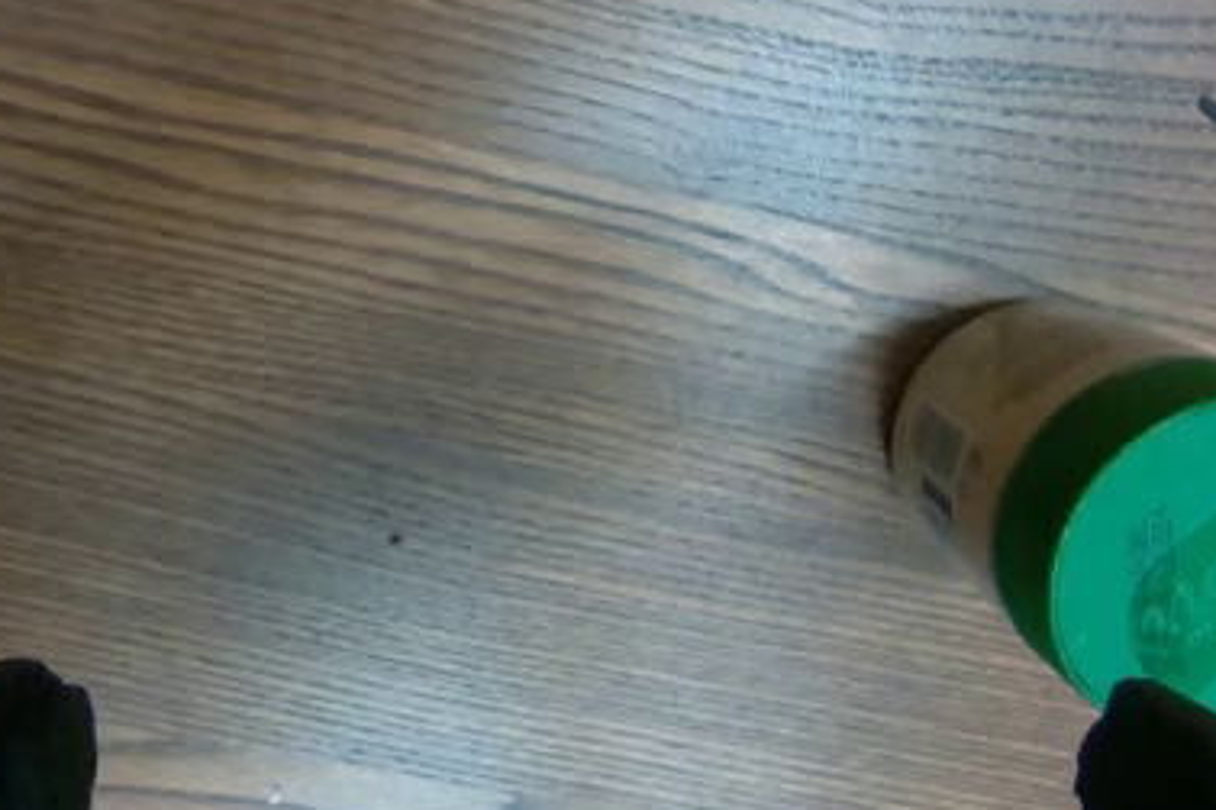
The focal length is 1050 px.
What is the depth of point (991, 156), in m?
0.244
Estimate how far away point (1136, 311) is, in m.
0.254
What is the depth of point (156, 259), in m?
0.241
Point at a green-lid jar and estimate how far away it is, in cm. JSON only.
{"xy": [1172, 508], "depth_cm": 17.5}
